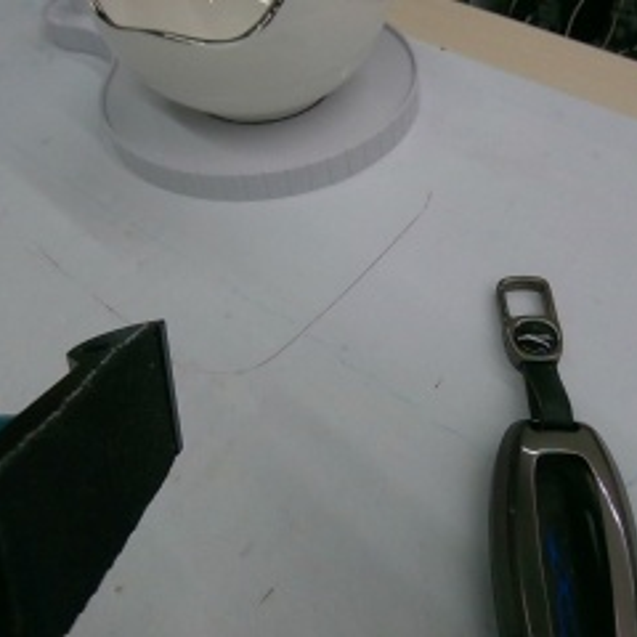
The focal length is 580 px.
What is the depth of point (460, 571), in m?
0.171
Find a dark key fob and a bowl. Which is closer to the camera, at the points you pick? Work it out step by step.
Dark key fob: pixel (569, 579), depth ~ 16.1 cm
Bowl: pixel (245, 59), depth ~ 22.6 cm
Comparison: 16.1 < 22.6
Closer to the camera: dark key fob
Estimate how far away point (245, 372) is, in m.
0.213
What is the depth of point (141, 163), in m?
0.271
